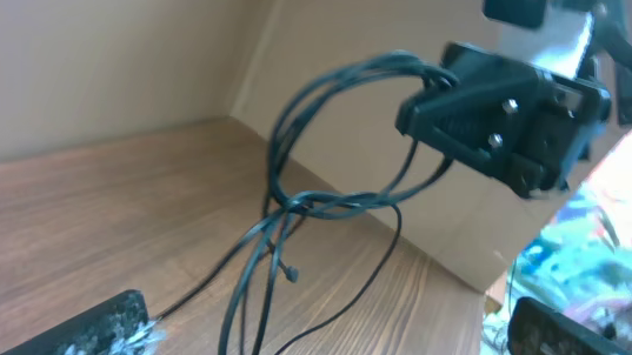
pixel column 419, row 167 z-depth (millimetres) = 876
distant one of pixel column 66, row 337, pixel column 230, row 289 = pixel column 230, row 289
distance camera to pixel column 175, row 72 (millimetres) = 802
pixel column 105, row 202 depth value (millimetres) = 619
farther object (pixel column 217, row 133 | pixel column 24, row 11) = pixel column 217, row 133
